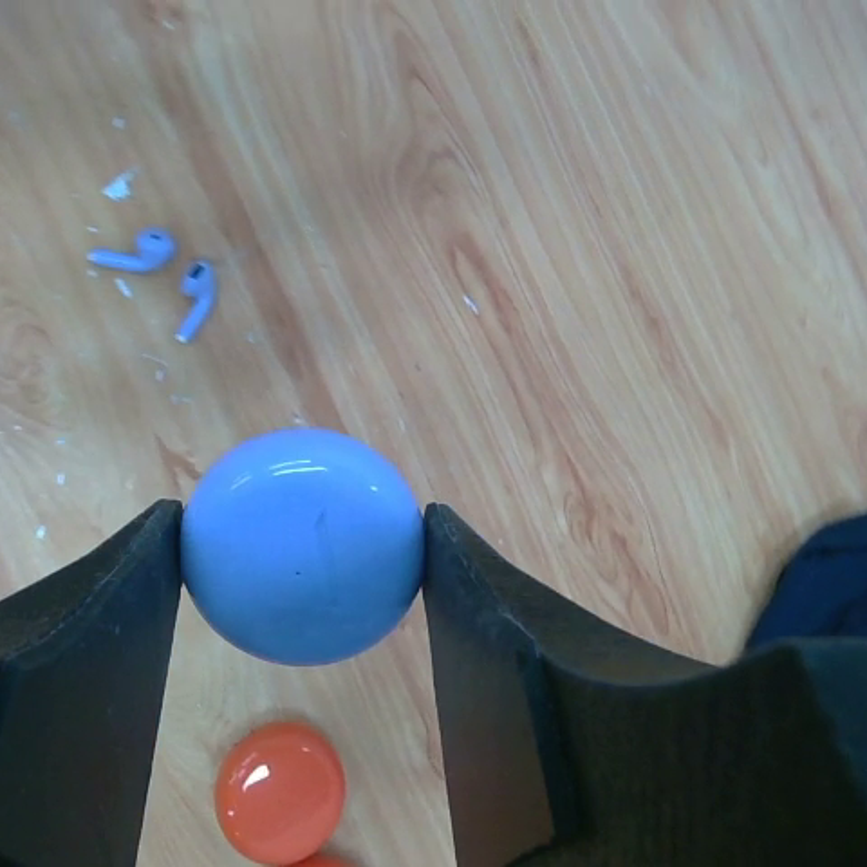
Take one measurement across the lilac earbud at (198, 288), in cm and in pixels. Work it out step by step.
Physical span ≈ 3.1 cm
Edge pixels: (193, 338), (202, 261)
Span in pixels = √((202 - 193)² + (338 - 261)²) = 78 px
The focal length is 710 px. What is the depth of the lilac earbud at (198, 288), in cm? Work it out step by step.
Distance from the camera = focal length · physical span / span in pixels = 710 · 3.1 / 78 = 28.2 cm
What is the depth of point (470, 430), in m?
0.31
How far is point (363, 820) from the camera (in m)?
0.28
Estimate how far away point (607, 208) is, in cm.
34.9
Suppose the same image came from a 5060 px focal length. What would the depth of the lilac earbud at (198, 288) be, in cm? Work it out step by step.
Distance from the camera = focal length · physical span / span in pixels = 5060 · 3.1 / 78 = 201.1 cm
